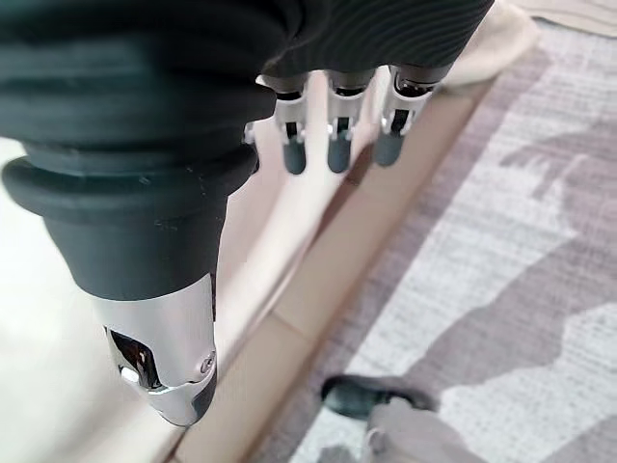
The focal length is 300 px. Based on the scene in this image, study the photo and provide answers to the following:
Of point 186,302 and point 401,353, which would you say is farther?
point 401,353

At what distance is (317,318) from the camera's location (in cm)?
40.0

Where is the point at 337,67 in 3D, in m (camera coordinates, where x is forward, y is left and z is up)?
(0.115, -0.016, 0.068)

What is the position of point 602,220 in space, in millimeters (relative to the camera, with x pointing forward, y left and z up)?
(585, -598, 48)

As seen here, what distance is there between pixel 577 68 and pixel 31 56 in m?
1.04

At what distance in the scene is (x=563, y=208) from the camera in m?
0.61

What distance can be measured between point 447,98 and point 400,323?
0.41 metres

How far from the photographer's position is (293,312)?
39.8cm

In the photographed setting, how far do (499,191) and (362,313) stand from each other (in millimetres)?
393

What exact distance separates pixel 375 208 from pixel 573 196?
49.3 cm

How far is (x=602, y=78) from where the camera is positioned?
67.7cm

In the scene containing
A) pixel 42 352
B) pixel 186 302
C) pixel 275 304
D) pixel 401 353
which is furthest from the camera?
pixel 401 353

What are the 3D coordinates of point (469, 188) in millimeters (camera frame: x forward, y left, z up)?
(667, -382, 124)

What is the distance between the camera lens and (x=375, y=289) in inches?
24.91

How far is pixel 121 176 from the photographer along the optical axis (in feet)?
0.14

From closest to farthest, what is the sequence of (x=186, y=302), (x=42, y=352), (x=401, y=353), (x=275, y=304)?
(x=186, y=302)
(x=42, y=352)
(x=275, y=304)
(x=401, y=353)

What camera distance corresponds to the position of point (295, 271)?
40.5 centimetres

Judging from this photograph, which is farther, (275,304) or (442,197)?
(442,197)

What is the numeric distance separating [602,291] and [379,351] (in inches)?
16.16

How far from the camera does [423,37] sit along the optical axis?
10.0 centimetres

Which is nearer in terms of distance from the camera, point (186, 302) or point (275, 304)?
point (186, 302)

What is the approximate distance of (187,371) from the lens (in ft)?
0.24

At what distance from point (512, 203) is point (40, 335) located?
0.79 meters
